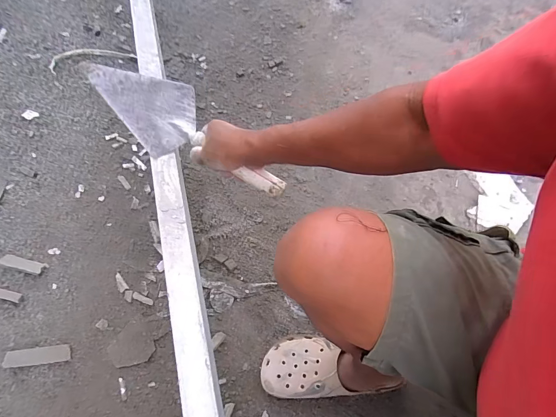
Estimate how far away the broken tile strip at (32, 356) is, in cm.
61.0
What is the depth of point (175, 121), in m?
0.504
